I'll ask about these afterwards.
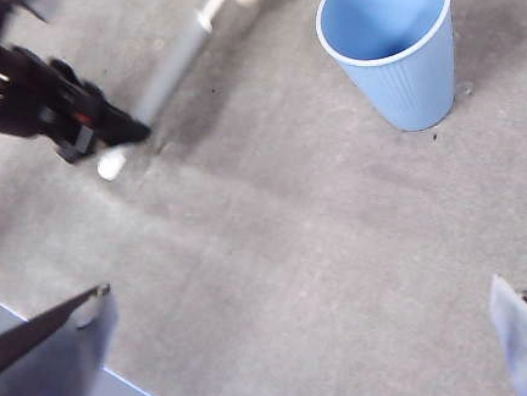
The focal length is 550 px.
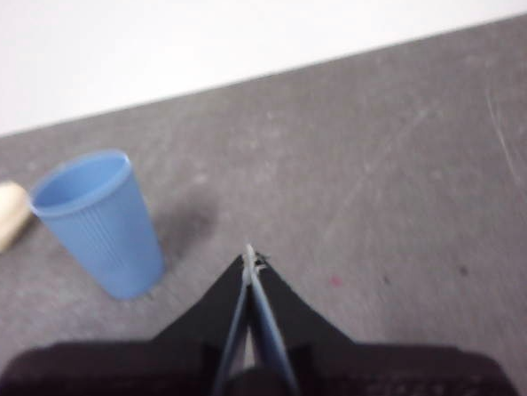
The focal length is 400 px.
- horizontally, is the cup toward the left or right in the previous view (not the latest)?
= right
